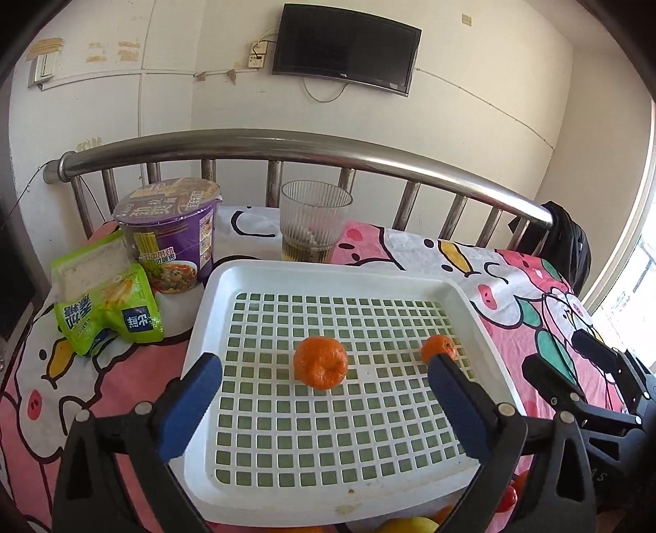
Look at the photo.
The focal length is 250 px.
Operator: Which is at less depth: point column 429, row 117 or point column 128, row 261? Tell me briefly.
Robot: Closer: point column 128, row 261
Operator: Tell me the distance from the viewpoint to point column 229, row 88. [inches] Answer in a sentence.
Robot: It's about 41.2 inches away.
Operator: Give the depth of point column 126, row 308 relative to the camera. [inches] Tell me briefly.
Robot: About 7.1 inches from the camera.
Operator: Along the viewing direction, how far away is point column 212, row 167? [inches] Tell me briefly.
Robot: 16.9 inches or so.
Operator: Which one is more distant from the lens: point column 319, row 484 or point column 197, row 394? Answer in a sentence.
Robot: My answer is point column 319, row 484.
